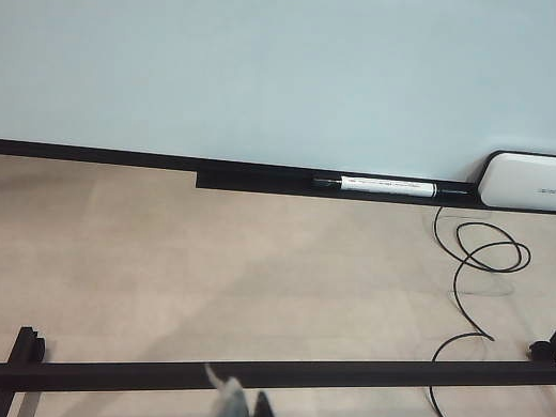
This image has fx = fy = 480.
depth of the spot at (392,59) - 45 cm
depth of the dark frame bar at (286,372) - 71 cm
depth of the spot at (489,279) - 147 cm
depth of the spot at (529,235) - 169 cm
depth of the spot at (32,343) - 101 cm
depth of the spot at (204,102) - 46 cm
